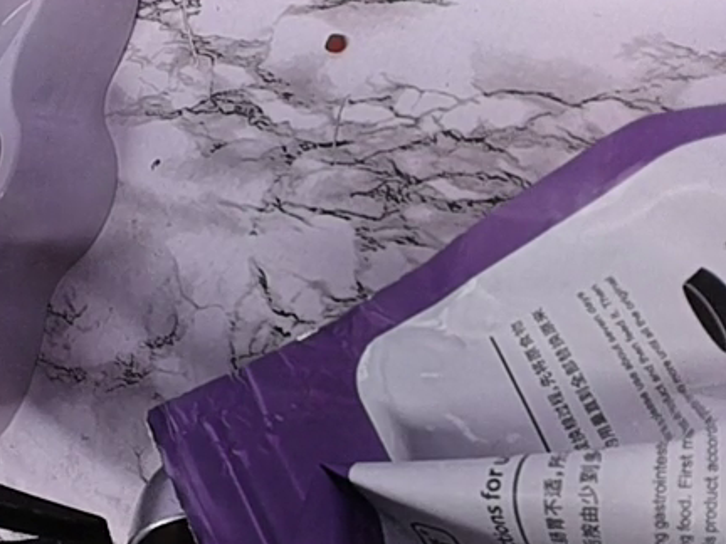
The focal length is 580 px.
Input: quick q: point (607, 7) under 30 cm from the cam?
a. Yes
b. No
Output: a.
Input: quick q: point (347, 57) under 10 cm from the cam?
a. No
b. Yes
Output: a.
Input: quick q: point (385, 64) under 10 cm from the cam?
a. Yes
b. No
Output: b.
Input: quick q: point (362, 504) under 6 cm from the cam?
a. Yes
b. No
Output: b.
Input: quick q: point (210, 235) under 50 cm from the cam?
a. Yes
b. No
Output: a.
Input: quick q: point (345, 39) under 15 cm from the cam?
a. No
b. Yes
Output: a.
